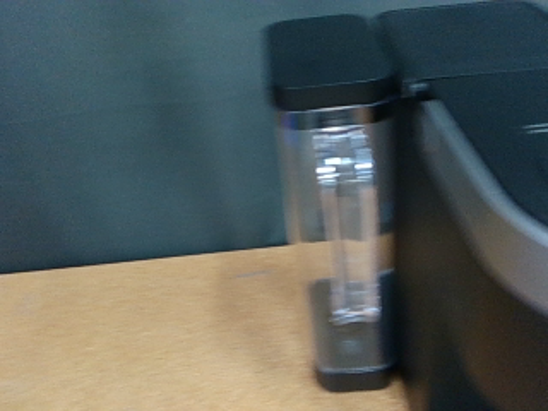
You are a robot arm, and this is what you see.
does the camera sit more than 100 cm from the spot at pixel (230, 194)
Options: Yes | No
No
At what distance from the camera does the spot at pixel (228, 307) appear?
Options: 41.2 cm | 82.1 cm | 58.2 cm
58.2 cm
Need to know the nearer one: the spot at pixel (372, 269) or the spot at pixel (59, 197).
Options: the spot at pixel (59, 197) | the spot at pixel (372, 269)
the spot at pixel (372, 269)
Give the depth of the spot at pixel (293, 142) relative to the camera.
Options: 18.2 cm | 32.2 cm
32.2 cm
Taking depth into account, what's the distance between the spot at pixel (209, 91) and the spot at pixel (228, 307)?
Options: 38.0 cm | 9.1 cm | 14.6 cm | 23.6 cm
23.6 cm
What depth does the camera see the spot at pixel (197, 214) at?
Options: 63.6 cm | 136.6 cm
63.6 cm
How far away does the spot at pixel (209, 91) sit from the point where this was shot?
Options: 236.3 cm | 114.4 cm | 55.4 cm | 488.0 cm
55.4 cm
